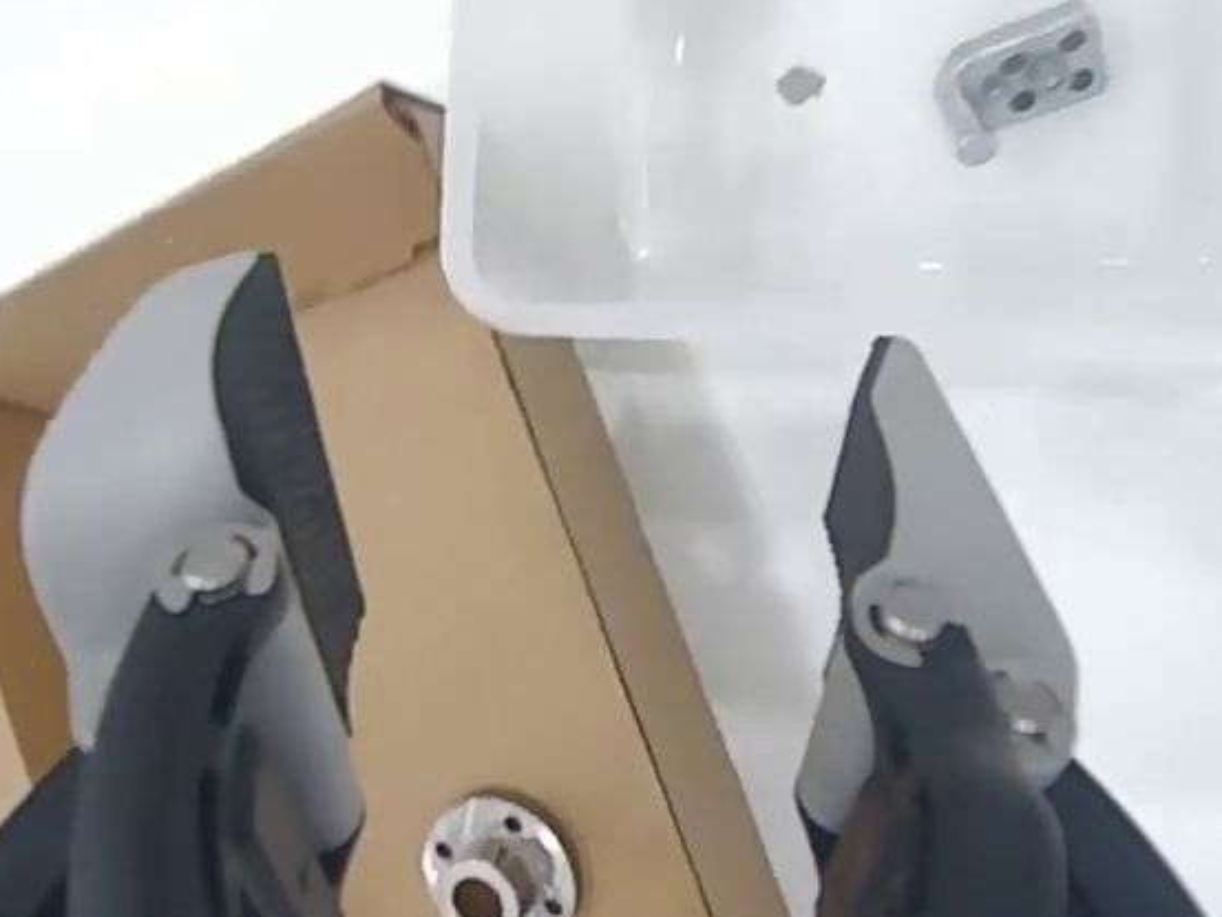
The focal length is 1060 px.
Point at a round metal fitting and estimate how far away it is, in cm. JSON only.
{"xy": [493, 878], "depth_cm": 33.3}
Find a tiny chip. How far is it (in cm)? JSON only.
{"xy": [801, 78], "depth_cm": 30.3}
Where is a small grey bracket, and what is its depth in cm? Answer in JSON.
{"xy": [1024, 78], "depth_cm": 28.0}
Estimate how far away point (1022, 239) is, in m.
0.286
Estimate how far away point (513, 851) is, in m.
0.339
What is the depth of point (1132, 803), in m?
0.287
